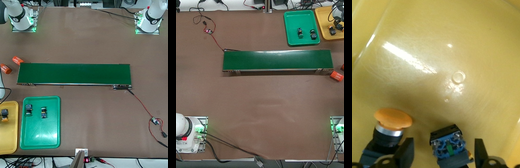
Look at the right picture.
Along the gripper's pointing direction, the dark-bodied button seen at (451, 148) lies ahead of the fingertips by 1.8 cm.
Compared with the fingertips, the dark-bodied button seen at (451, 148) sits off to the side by 0.6 cm to the right.
